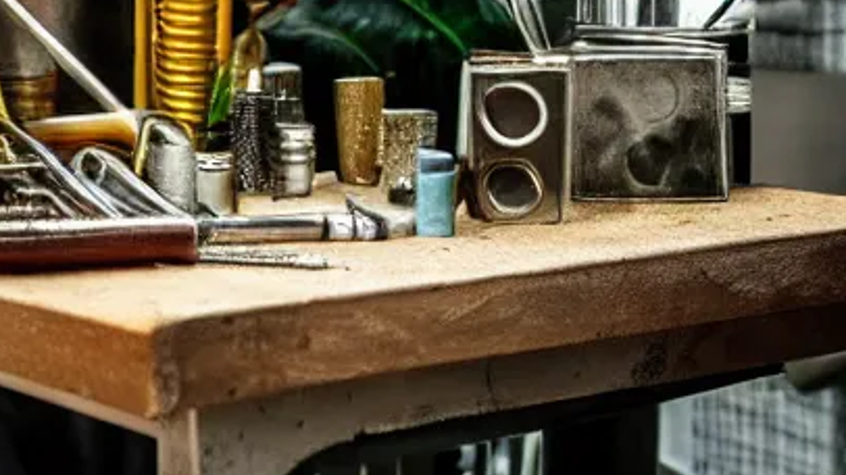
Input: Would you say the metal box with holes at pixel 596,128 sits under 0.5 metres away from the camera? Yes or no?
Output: No.
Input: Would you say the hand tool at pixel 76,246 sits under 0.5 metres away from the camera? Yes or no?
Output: No.
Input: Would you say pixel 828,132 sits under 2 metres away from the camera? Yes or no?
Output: Yes.
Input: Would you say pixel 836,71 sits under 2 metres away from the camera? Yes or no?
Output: Yes.
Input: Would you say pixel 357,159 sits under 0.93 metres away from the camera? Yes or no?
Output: No.
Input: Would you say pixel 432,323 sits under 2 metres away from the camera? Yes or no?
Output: Yes.
